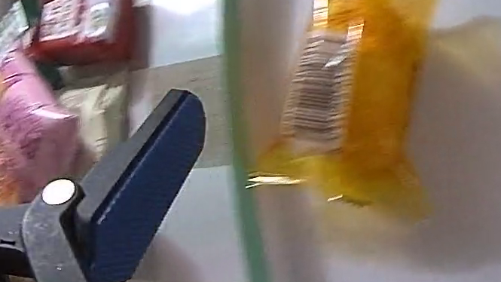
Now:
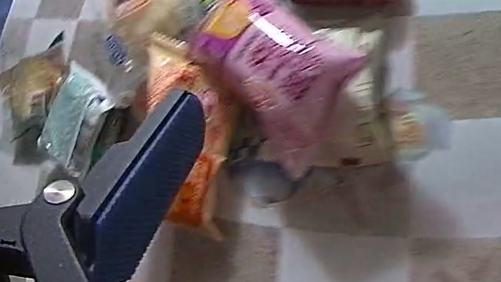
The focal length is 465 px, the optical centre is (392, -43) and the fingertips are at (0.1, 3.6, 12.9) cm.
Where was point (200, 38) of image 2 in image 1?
out of view
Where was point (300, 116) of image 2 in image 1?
[38, 173]
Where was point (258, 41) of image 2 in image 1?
[7, 108]
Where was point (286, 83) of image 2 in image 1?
[21, 145]
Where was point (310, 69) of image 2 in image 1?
[34, 132]
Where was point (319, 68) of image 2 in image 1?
[40, 131]
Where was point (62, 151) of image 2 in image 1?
out of view
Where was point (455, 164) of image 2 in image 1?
[187, 213]
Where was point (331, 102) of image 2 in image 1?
[59, 159]
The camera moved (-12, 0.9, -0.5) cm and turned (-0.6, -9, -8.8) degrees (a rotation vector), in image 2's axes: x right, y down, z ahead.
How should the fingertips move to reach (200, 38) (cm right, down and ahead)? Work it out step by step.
Match in image 1: out of view, so can't triangulate
Depth: about 22.7 cm
Right of the camera: about -10.1 cm
Down from the camera: about 4.2 cm
From the fingertips = (right, down, depth) - fingertips = (-10.1, 4.2, 22.7) - (0.1, 3.6, 12.9) = (-10.2, 0.6, 9.8) cm
Between the fingers? no
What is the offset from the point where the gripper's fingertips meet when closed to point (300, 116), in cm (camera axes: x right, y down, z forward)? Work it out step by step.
Match in image 1: (38, 173)
Lens distortion: too large to triangulate
Depth: about 18.8 cm
Right of the camera: about -3.9 cm
Down from the camera: about 6.8 cm
From the fingertips = (right, down, depth) - fingertips = (-3.9, 6.8, 18.8) - (0.1, 3.6, 12.9) = (-4.0, 3.2, 5.9) cm
Between the fingers? no
